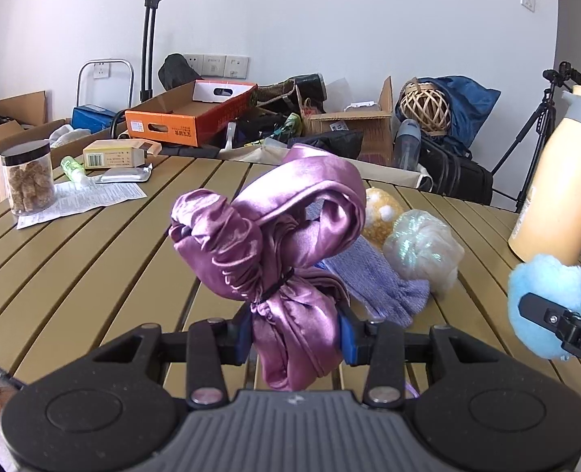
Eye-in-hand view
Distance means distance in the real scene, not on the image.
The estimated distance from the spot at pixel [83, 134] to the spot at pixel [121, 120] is 11.1 in.
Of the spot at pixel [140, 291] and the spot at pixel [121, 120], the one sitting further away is the spot at pixel [121, 120].
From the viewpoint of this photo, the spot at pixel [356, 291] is 8.4 in away.
